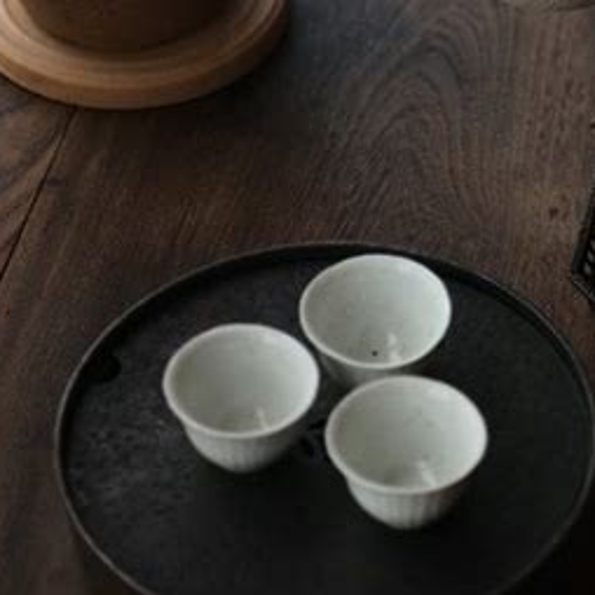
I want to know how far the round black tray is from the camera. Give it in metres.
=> 1.45 m.
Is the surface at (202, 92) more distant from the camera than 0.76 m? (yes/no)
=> Yes.
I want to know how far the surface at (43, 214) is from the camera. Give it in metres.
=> 1.64 m.
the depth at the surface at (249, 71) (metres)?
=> 1.75 m.
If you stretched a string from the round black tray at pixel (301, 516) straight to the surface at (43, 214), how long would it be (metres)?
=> 0.27 m.
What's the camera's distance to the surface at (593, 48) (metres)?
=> 1.76 m.
